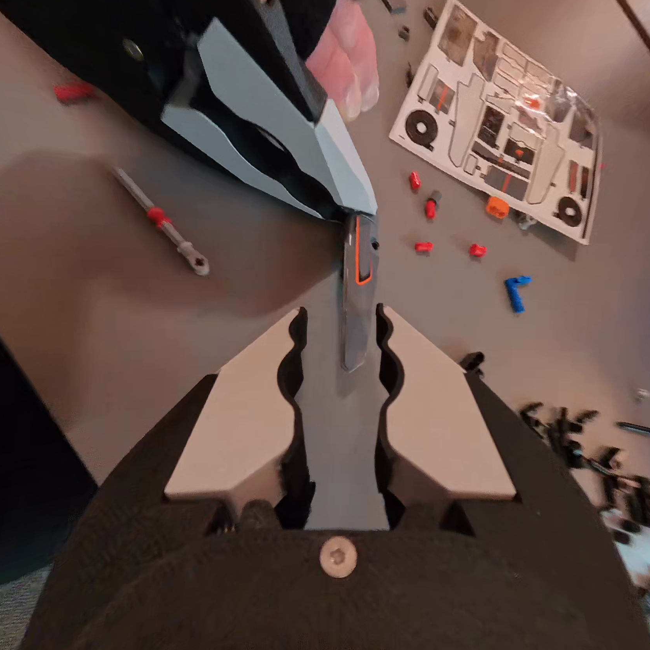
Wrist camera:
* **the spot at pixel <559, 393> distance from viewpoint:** 19.7 cm
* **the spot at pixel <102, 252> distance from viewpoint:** 15.3 cm
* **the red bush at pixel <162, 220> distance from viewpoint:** 15.7 cm
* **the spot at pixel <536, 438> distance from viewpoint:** 7.0 cm
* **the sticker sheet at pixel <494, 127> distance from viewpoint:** 22.9 cm
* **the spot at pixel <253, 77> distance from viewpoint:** 11.1 cm
